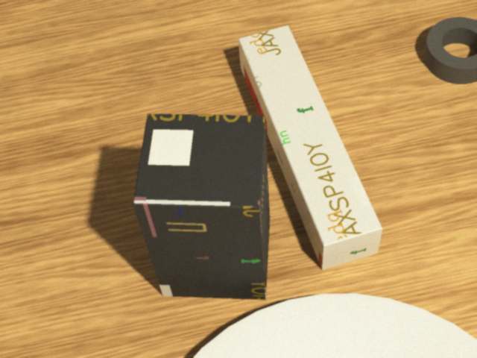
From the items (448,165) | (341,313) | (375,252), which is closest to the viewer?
(341,313)

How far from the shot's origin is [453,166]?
0.611 meters

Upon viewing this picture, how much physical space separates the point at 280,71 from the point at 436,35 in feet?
0.453

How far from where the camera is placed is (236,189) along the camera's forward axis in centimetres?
46.0

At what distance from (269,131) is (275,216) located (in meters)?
0.070

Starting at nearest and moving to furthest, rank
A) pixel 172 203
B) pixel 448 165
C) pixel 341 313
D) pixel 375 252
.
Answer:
pixel 172 203, pixel 341 313, pixel 375 252, pixel 448 165

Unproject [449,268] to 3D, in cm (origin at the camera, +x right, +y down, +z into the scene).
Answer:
(14.9, 6.3, 56.6)

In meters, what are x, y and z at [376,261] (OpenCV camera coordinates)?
(0.098, 0.059, 0.572)

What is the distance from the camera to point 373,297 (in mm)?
536

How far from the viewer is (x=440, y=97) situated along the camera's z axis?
0.646 metres

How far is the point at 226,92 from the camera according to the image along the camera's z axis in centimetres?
66.2

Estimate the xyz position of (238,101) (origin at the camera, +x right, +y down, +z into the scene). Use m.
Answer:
(0.000, -0.063, 0.656)

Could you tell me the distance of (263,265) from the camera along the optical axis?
20.28 inches

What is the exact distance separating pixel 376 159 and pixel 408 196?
0.040m

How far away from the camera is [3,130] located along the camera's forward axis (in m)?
0.654

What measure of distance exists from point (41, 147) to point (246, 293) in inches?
8.40

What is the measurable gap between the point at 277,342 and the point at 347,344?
0.046 metres

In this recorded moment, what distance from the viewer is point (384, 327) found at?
530 mm

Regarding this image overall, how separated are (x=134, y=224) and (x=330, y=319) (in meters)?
0.165

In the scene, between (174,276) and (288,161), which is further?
(288,161)

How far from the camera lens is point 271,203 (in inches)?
23.72

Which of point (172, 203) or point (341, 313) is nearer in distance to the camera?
point (172, 203)
